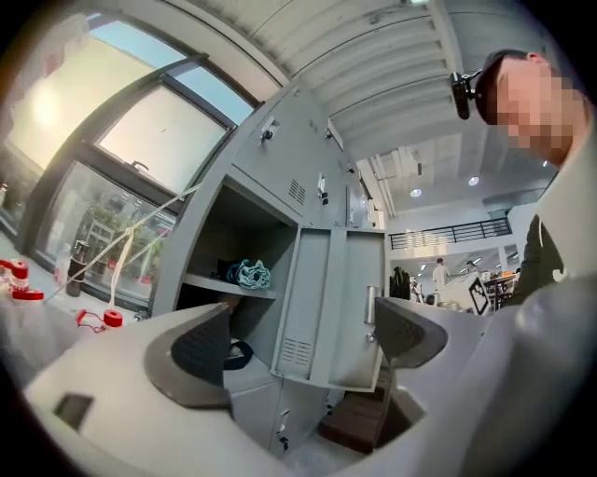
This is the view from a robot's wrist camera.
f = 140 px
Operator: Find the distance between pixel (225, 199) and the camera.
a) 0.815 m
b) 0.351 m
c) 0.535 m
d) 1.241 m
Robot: b
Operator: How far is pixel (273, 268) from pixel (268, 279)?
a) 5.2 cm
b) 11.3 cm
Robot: a
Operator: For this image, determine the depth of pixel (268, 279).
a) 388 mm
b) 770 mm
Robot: a
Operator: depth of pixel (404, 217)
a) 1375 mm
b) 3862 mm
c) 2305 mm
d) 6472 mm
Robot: d
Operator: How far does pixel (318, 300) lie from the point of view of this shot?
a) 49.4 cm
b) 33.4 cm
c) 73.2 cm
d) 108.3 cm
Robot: b
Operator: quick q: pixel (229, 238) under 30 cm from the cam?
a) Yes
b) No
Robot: b
